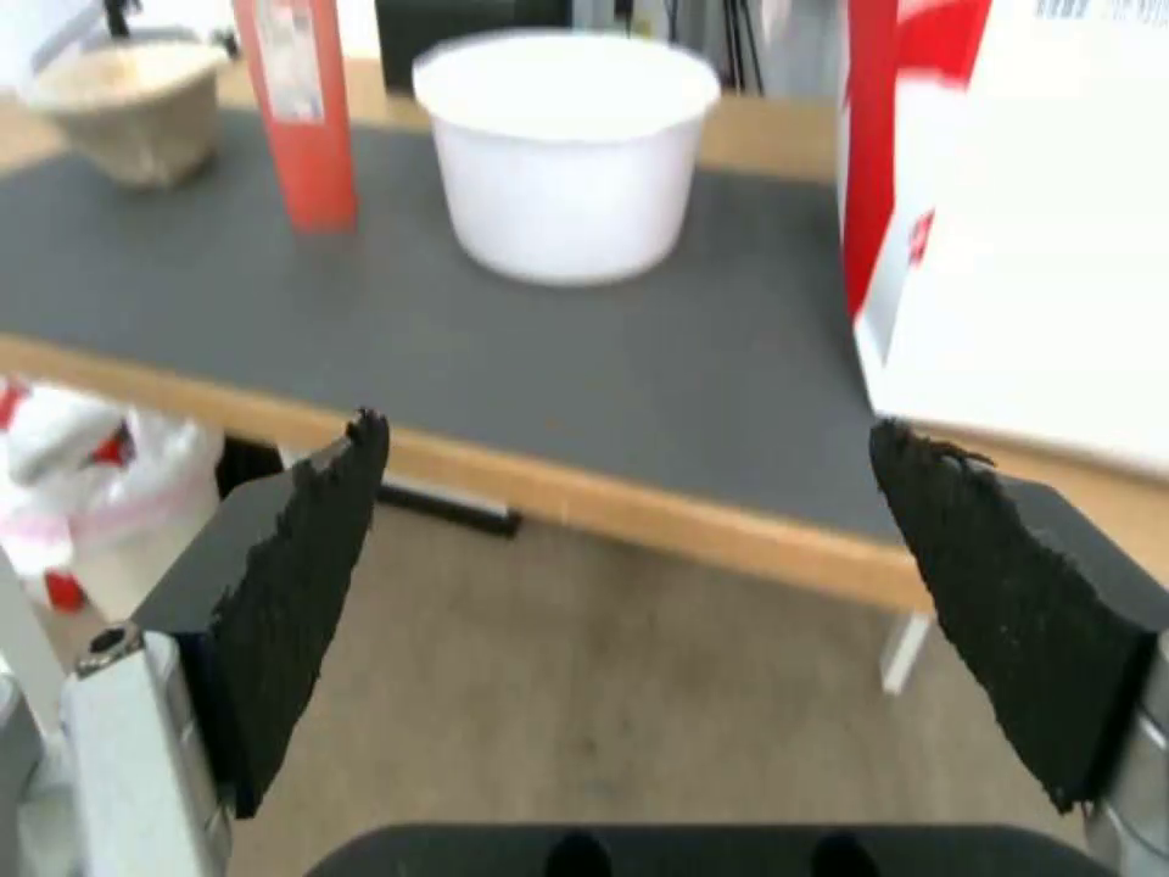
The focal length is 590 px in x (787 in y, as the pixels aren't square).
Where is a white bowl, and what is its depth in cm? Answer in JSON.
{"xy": [569, 152], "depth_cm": 37.0}
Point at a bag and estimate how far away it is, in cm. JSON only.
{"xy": [1023, 233], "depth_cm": 28.2}
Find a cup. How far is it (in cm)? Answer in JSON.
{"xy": [297, 116], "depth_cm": 44.6}
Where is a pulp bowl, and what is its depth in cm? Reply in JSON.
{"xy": [130, 106], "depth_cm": 48.0}
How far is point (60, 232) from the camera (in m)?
0.494
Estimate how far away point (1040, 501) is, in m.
0.090
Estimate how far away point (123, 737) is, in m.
0.058
